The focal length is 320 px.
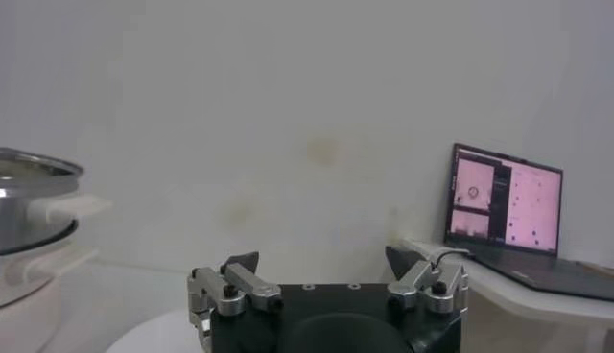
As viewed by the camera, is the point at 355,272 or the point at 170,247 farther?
the point at 355,272

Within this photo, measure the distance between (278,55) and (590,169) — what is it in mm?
948

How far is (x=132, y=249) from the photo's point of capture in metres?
0.662

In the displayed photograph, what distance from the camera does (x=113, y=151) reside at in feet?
2.123

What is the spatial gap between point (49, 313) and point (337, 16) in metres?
0.746

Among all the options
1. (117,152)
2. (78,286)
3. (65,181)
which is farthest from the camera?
(117,152)

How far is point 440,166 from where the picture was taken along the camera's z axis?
31.76 inches

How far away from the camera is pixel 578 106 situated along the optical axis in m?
0.890

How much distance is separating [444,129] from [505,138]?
0.188m

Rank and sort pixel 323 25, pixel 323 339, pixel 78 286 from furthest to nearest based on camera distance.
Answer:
pixel 323 25
pixel 78 286
pixel 323 339

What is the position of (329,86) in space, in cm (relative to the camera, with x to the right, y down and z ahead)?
(4.7, -22.1, 73.2)

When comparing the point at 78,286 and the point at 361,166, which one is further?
the point at 361,166

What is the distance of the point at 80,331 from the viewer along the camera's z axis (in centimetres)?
43.2

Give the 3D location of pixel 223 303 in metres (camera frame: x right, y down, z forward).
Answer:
(-0.039, 0.055, 0.143)

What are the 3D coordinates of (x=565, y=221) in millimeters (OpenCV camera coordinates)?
(742, 112, 905)

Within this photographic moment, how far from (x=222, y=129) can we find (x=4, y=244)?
43.7 centimetres

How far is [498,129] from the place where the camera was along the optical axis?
32.97 inches

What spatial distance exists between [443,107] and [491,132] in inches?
6.23

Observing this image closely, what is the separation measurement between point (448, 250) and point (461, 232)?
0.137 metres

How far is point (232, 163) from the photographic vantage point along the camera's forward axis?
69.6 cm

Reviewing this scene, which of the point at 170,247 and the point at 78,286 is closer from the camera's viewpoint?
the point at 78,286

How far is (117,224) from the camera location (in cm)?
65.4

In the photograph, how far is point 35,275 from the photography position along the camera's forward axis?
12.20 inches
